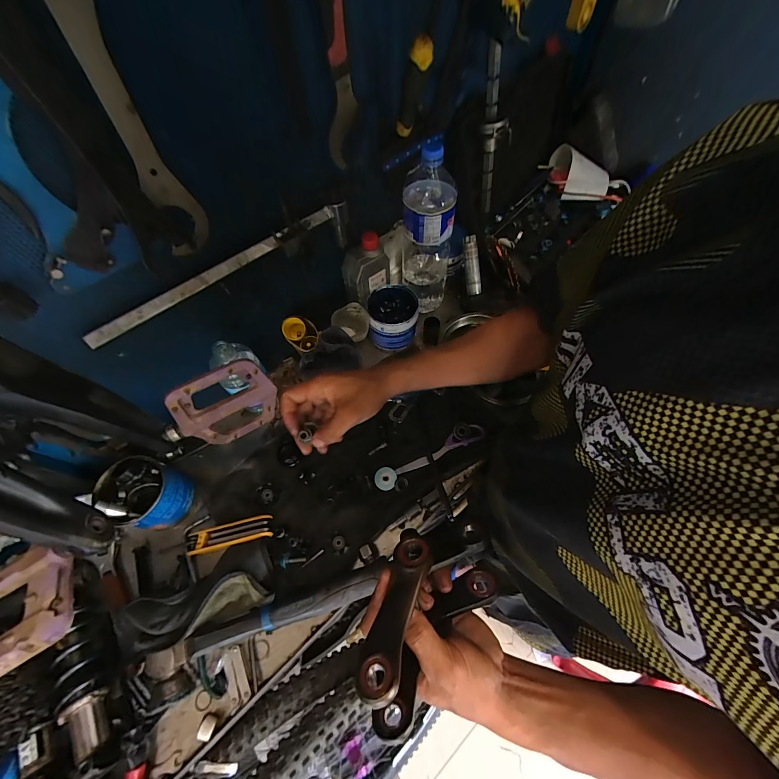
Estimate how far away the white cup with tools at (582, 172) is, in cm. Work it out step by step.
Opposite edges: (550, 174), (609, 174)
Actual span ≈ 13.2 cm
Span in the image = 609 − 550 = 59 px
Focal length ≈ 330 px
Distance from the camera = focal length × actual span ÷ span in the image = 330 × 13.2 ÷ 59 = 73.8 cm
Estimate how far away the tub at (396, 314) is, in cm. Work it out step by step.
Opposite edges: (392, 285), (392, 352)
Actual span ≈ 13.8 cm
Span in the image = 352 − 285 = 67 px
Distance from the camera = focal length × actual span ÷ span in the image = 330 × 13.8 ÷ 67 = 68.0 cm
